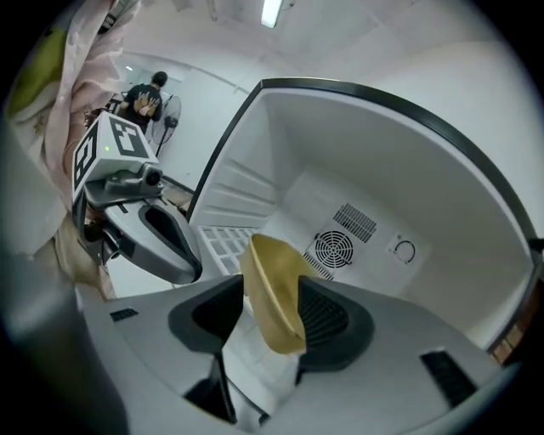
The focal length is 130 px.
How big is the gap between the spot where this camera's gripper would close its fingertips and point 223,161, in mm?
156

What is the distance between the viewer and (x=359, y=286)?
222 millimetres

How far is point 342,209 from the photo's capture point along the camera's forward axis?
0.868 feet

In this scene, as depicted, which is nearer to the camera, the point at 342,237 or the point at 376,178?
the point at 376,178

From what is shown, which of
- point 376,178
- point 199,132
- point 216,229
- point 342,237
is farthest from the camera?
point 199,132

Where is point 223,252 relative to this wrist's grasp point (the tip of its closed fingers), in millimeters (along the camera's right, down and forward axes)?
(-69, 7, 80)

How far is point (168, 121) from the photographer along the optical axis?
3.868ft

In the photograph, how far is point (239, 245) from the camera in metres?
0.229

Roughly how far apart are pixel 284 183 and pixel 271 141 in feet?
0.385

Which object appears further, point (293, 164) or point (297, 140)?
point (293, 164)

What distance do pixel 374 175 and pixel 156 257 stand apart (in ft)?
0.919

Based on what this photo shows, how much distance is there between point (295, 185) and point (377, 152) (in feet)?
0.727

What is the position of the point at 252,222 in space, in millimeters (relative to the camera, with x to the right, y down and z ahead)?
(-50, 20, 313)

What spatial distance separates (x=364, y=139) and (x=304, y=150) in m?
0.162

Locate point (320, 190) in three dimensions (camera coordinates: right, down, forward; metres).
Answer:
(0.113, -0.056, 0.296)

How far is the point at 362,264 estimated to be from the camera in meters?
0.227

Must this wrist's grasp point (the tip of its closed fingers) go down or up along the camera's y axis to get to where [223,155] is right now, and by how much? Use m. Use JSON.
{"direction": "up", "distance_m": 0.135}

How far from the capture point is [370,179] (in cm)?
18.5

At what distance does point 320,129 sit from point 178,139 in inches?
85.08

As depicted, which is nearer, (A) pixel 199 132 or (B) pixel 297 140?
(B) pixel 297 140

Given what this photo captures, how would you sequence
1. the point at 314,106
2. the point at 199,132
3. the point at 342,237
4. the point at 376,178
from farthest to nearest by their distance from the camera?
the point at 199,132, the point at 342,237, the point at 376,178, the point at 314,106

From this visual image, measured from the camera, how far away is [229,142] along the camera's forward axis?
0.158 m

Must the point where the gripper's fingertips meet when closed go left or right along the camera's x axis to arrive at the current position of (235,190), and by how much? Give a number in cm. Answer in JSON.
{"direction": "left", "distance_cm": 5.9}

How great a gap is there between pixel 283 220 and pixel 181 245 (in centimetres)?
25.5

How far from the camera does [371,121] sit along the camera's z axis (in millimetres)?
81

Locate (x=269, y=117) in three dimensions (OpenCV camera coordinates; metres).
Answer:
(-0.005, -0.146, 0.167)

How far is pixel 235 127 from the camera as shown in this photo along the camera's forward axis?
155mm
